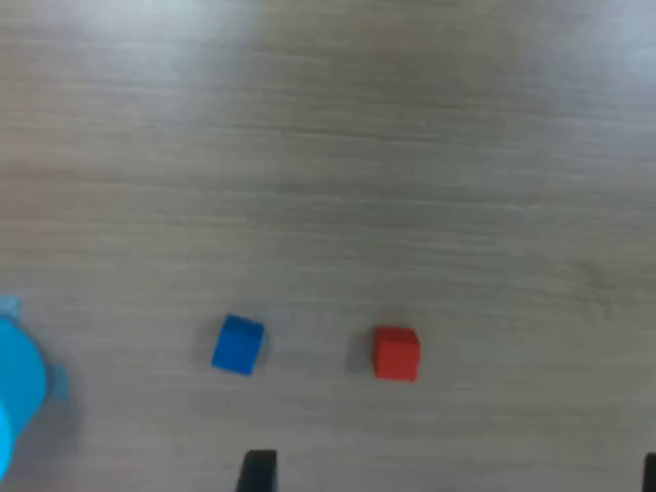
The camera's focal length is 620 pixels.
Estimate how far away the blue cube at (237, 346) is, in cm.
40.6
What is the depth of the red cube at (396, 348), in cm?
40.1
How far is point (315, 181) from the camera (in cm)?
38.5
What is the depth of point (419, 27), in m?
0.367
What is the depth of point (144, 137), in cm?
37.4
